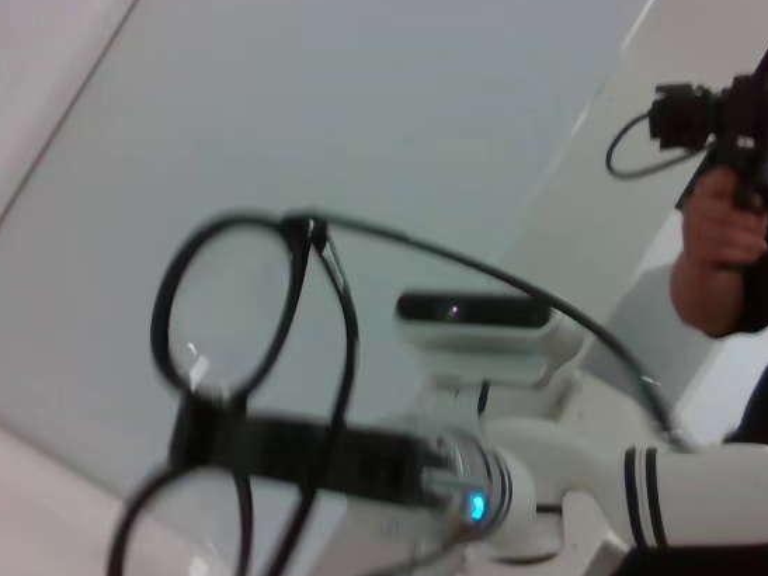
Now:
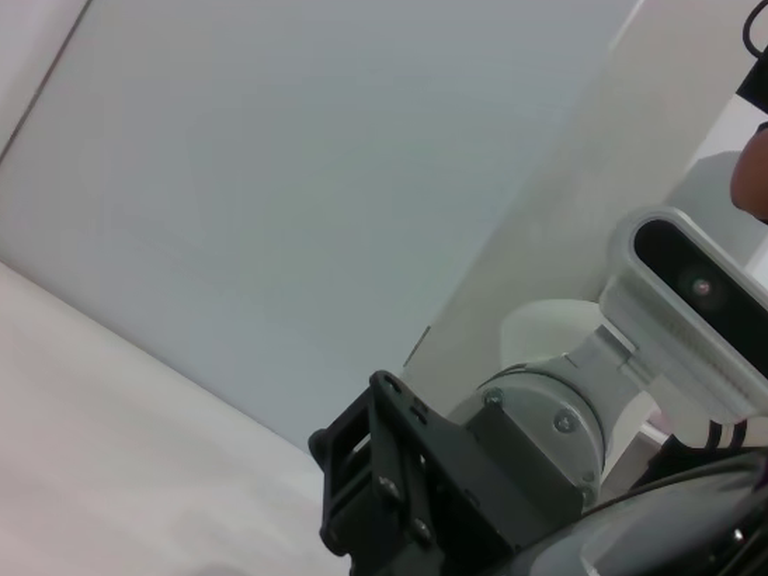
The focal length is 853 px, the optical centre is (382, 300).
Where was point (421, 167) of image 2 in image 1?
[371, 292]
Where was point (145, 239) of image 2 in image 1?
[97, 370]
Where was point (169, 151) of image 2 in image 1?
[123, 282]
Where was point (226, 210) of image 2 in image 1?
[179, 338]
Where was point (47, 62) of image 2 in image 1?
[3, 201]
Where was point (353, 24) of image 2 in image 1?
[301, 160]
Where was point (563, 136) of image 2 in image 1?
[505, 260]
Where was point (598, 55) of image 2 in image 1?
[533, 185]
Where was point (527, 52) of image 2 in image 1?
[466, 183]
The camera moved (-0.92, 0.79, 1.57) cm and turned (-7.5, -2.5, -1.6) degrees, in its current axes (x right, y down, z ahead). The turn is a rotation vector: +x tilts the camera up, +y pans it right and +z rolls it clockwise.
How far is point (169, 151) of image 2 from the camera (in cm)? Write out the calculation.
Match in image 1: (123, 282)
Lens distortion: small
Corrected for the turn = (123, 282) rotated by (7.5, 2.5, 1.6) degrees = (163, 163)
Parallax in y = 163 − 151 = 12 px
Pixels from centre = 163 − 300 = -137 px
Depth = (focal length × move down − pixels from centre × move ahead) ÷ parallax = (853 × 0.79 − (-137) × 1.57) ÷ 12 = (673.87 − (-215.09)) ÷ 12 = 888.96 ÷ 12 = 74.1 cm
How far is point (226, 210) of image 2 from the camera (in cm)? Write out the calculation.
Match in image 1: (179, 338)
Lens distortion: small
Corrected for the turn = (179, 338) rotated by (7.5, 2.5, 1.6) degrees = (218, 221)
Parallax in y = 221 − 210 = 11 px
Pixels from centre = 221 − 300 = -79 px
Depth = (focal length × move down − pixels from centre × move ahead) ÷ parallax = (853 × 0.79 − (-79) × 1.57) ÷ 11 = (673.87 − (-124.03)) ÷ 11 = 797.9 ÷ 11 = 72.5 cm
